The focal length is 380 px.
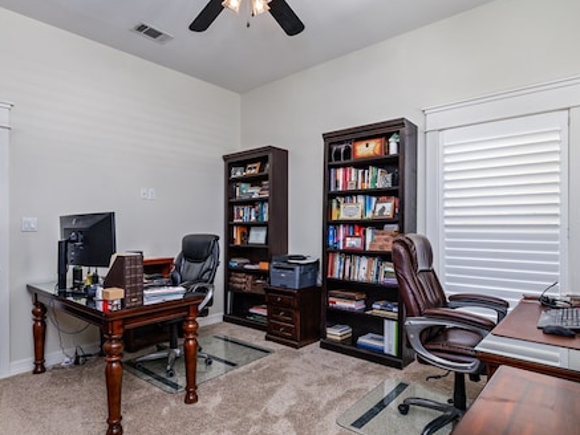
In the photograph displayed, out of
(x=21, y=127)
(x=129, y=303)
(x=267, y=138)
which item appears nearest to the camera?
(x=129, y=303)

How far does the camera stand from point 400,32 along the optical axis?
3.55 m

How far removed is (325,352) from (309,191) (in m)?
1.67

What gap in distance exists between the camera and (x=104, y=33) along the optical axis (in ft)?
11.0

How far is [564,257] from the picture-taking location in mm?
2835

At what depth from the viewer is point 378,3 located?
3060mm

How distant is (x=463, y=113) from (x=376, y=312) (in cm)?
180

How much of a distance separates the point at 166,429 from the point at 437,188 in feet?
9.05

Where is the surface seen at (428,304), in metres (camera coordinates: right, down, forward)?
(0.83, 0.53, 2.37)

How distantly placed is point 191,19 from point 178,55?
0.66 meters

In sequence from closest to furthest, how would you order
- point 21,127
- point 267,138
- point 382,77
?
point 21,127 < point 382,77 < point 267,138

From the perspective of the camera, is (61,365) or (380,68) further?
(380,68)

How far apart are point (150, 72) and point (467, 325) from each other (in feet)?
12.1

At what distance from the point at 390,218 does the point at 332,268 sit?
74 cm

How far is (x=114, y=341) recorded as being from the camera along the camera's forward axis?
6.68 ft

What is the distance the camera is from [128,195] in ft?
12.1

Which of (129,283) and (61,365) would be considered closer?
(129,283)

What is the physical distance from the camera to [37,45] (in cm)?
308

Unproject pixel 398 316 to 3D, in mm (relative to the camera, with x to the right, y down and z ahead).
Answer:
(886, 819, 3205)

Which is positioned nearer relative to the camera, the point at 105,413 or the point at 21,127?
the point at 105,413

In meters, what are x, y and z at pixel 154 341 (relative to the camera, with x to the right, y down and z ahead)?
(-1.32, 1.20, 3.56)

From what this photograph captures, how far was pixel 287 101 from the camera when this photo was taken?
443 cm

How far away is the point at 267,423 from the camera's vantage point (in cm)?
221
